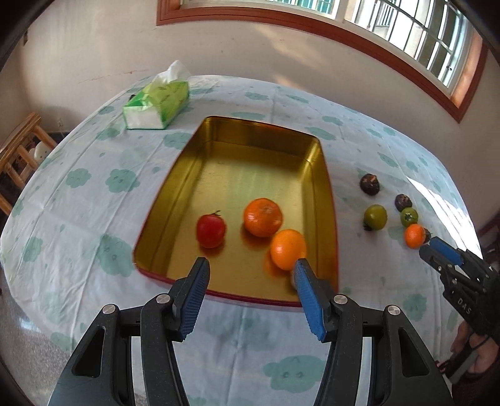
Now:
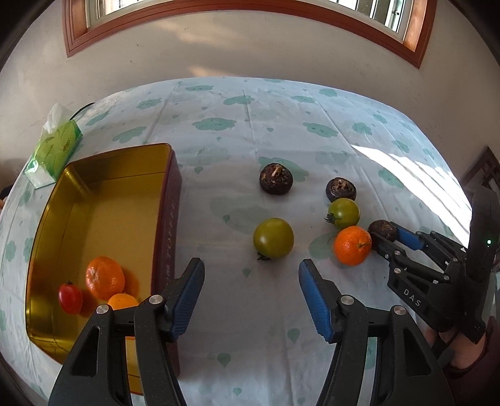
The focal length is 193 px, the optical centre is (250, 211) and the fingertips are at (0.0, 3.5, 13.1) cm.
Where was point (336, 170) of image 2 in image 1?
[398, 190]
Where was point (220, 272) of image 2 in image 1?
[344, 231]
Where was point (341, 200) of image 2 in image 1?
[410, 208]
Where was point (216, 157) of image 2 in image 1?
[330, 158]
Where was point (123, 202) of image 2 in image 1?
[265, 167]
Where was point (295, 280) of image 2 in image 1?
[382, 247]
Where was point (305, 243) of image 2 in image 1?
[386, 227]
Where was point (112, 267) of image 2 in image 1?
[278, 209]
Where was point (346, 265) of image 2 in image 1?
[406, 248]
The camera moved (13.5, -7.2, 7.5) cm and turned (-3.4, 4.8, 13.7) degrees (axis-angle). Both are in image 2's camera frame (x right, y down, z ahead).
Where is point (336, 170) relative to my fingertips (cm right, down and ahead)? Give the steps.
Same point in image 1: (398, 190)
Lens distortion: too large to triangulate
Estimated depth ≈ 25.6 cm
Right of the camera ≈ 12.5 cm
Down from the camera ≈ -6.0 cm
Offset = (right, down, depth) − fingertips = (12.5, -6.0, 25.6) − (0.0, 3.5, 13.1) = (12.5, -9.5, 12.5) cm
Between the fingers? no
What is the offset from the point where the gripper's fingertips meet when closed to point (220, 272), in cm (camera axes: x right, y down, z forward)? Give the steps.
Same point in image 1: (344, 231)
Lens distortion: too large to triangulate
Estimated depth ≈ 17.0 cm
Right of the camera ≈ -2.8 cm
Down from the camera ≈ 5.6 cm
Offset = (right, down, depth) − fingertips = (-2.8, 5.6, 17.0) − (0.0, 3.5, 13.1) = (-2.8, 2.1, 3.9) cm
Between the fingers? no
